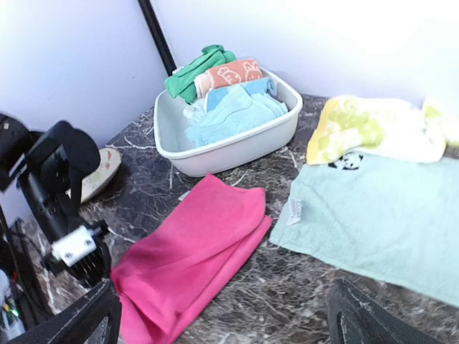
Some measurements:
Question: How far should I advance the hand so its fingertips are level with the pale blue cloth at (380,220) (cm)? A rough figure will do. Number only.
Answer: 16

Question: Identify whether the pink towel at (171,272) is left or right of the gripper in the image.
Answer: left

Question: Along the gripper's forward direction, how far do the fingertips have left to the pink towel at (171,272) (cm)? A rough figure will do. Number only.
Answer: 15

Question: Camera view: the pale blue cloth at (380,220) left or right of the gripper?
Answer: right

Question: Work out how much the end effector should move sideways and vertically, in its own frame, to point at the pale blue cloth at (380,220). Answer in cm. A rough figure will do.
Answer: 21 to the right, 9 down

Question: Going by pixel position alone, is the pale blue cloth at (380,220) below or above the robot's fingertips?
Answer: above

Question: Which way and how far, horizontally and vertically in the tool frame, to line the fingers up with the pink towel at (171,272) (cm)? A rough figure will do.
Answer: 7 to the left, 16 down

